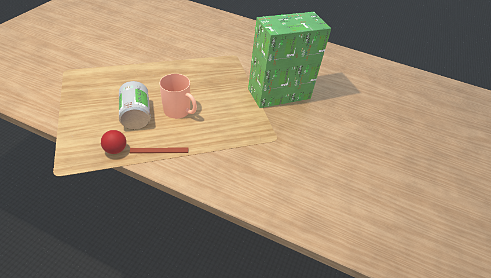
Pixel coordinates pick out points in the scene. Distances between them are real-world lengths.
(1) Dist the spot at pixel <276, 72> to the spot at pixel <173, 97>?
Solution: 27 cm
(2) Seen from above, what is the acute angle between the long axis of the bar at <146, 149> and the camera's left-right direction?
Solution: 5°
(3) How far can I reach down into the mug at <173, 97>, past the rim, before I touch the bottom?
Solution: 9 cm
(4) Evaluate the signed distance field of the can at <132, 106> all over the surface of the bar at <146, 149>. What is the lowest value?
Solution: 6 cm
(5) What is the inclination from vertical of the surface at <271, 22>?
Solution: 90°
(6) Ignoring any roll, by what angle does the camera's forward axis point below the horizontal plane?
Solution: 46°
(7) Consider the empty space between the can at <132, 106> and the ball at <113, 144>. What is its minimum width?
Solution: 3 cm
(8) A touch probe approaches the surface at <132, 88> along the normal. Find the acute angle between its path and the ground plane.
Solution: 88°
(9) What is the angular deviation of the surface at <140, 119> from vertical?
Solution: 0°
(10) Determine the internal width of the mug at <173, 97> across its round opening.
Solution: 7 cm
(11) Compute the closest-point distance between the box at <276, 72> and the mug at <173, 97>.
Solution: 18 cm
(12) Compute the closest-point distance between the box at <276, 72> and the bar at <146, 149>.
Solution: 25 cm
